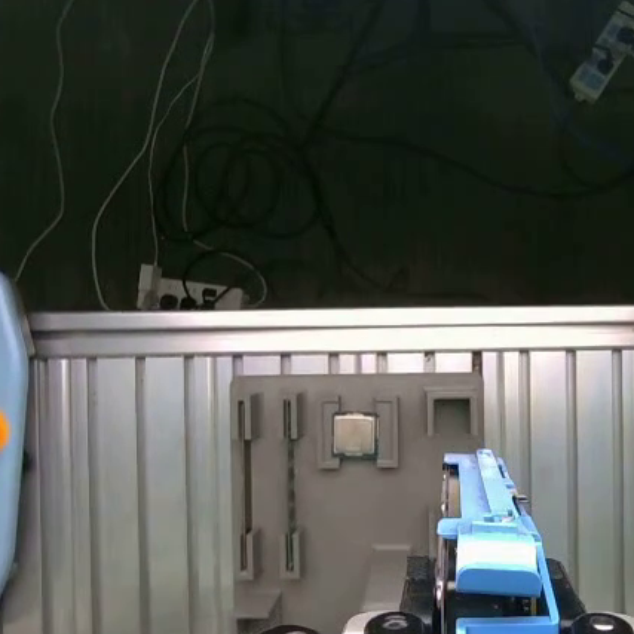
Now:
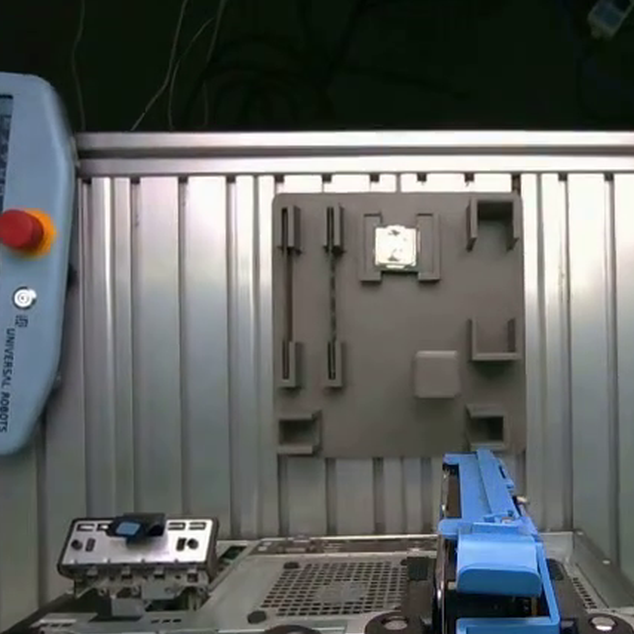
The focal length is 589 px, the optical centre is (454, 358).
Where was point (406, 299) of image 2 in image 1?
[365, 486]
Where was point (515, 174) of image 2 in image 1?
[476, 352]
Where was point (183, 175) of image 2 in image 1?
[140, 356]
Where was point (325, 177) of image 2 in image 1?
[284, 356]
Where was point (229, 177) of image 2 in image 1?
[187, 357]
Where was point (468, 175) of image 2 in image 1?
[428, 354]
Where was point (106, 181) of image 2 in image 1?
[62, 362]
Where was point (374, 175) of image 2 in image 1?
[334, 355]
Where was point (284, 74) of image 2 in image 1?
[265, 138]
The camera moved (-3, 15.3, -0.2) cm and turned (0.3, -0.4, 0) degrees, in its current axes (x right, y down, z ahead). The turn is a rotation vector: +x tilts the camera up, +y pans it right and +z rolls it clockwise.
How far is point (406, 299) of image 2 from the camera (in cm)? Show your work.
Match in image 1: (365, 486)
Lens distortion: small
Corrected for the turn = (365, 486) rotated by (-0.3, 0.4, 0) degrees = (369, 489)
Disparity in y = 489 − 299 = 190 px
Pixels from centre = 489 − 358 = 131 px
Depth = (focal length × move down − pixels from centre × move ahead) / disparity = (589 × 15.3 − 131 × (-0.2)) / 190 = (9011.7 − (-26.2)) / 190 = 9037.9 / 190 = 47.6 cm
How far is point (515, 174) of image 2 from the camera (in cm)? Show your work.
Match in image 1: (476, 352)
Lens distortion: small
Corrected for the turn = (476, 352) rotated by (-0.3, 0.4, 0) degrees = (480, 355)
Disparity in y = 355 − 174 = 181 px
Pixels from centre = 355 − 358 = -3 px
Depth = (focal length × move down − pixels from centre × move ahead) / disparity = (589 × 15.3 − (-3) × (-0.2)) / 181 = (9011.7 − 0.6) / 181 = 9011.1 / 181 = 49.8 cm
